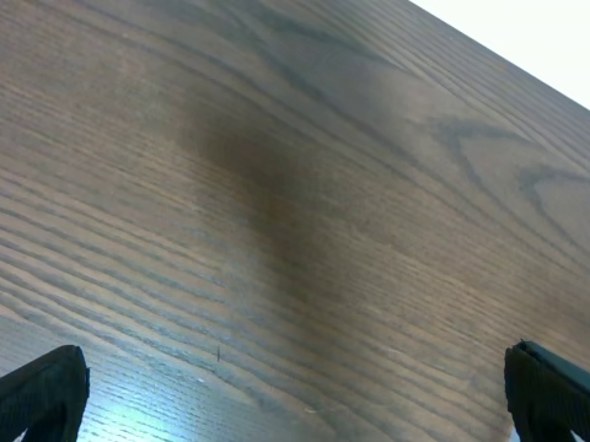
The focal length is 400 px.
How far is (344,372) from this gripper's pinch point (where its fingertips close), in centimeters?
21.2

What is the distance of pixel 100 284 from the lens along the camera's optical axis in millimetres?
263

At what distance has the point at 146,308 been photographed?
0.267 metres

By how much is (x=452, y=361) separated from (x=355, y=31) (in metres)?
0.281

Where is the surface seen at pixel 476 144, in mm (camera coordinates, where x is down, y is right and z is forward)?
(-67, 159, 342)

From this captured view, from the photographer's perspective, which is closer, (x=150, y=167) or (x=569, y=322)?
(x=150, y=167)

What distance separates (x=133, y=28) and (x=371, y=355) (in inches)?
11.65

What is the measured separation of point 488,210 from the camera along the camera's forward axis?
0.336 m

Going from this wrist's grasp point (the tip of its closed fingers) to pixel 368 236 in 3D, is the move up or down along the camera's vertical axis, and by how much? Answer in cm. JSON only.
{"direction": "up", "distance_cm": 2.2}

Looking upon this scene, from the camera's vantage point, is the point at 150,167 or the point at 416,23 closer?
the point at 150,167

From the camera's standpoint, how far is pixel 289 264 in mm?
292

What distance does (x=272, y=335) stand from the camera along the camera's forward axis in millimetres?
282

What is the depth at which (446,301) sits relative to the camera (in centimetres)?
31.5

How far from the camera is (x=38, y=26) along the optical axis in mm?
278

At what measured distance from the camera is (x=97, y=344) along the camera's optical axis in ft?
0.847

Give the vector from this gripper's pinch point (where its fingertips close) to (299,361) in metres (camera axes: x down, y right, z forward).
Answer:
(0.066, 0.000, 0.189)

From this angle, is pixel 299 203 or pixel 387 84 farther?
pixel 387 84

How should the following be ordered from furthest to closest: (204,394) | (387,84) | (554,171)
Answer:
(554,171) → (387,84) → (204,394)

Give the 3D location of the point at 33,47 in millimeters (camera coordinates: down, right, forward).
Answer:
(-117, -176, 275)

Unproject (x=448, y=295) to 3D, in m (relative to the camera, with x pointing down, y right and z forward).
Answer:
(0.060, 0.124, 0.316)

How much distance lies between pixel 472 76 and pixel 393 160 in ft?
0.383

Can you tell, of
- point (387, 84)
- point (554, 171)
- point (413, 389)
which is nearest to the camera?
point (413, 389)

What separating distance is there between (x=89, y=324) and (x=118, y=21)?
0.212 m

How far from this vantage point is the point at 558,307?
33.8cm

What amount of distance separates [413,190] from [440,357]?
0.441 ft

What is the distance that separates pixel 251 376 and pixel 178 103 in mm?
199

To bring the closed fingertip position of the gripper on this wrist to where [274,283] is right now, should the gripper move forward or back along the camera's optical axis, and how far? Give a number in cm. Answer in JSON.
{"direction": "forward", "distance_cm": 19.3}
